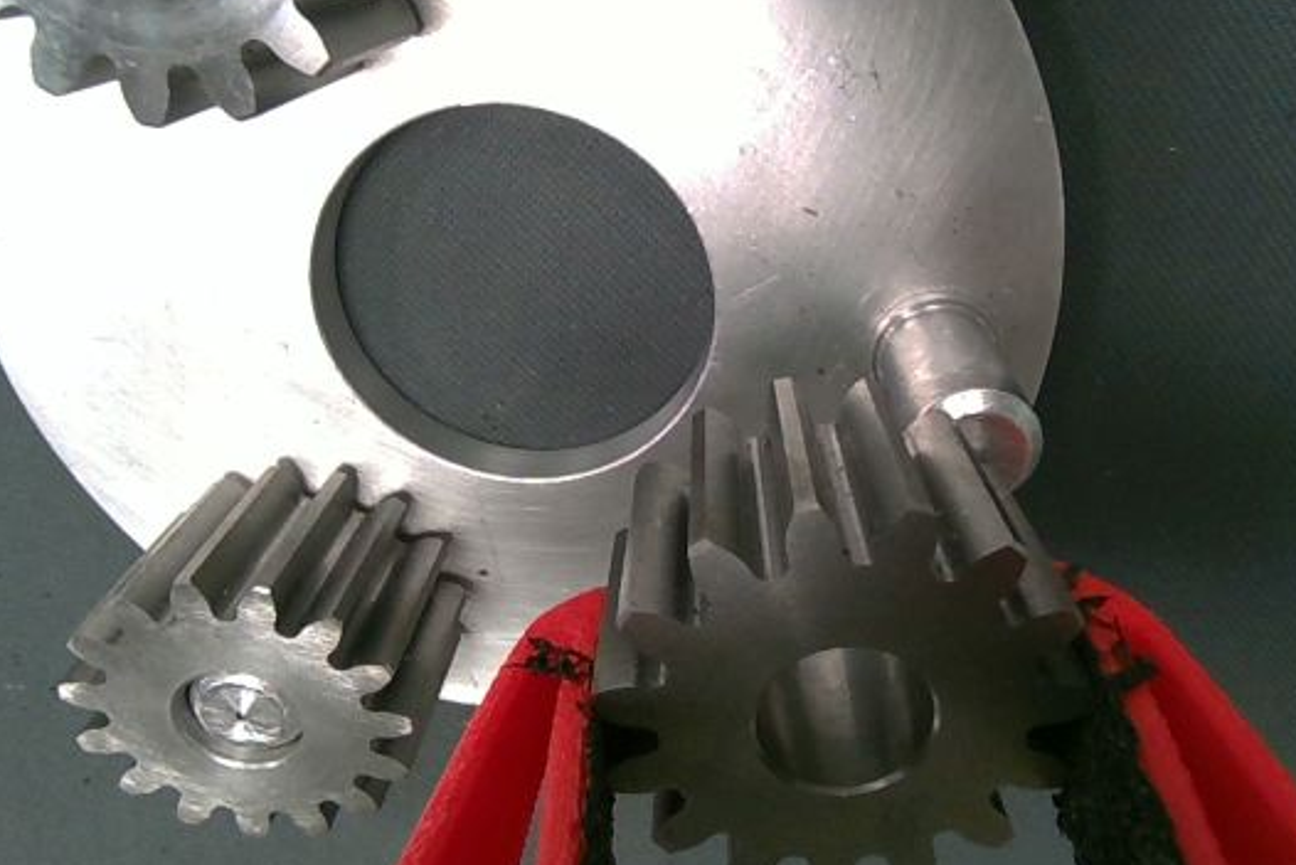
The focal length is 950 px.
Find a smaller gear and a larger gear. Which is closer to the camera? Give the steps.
Smaller gear: pixel (262, 661), depth ≈ 11.0 cm
Larger gear: pixel (843, 622), depth ≈ 7.3 cm
Depths: 7.3 < 11.0
Closer to the camera: larger gear
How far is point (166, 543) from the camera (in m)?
0.115
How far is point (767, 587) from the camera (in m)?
0.072
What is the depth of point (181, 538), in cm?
11.6
